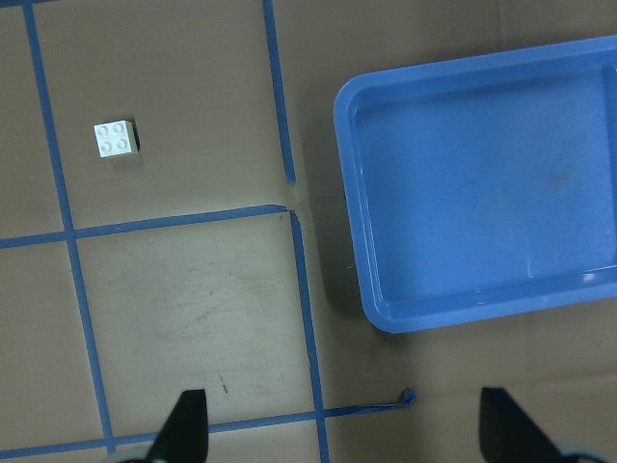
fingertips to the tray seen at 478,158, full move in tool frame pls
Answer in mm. It's 164 mm right, 101 mm up and 333 mm forward in the gripper's frame.
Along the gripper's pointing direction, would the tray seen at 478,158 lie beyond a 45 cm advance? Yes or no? no
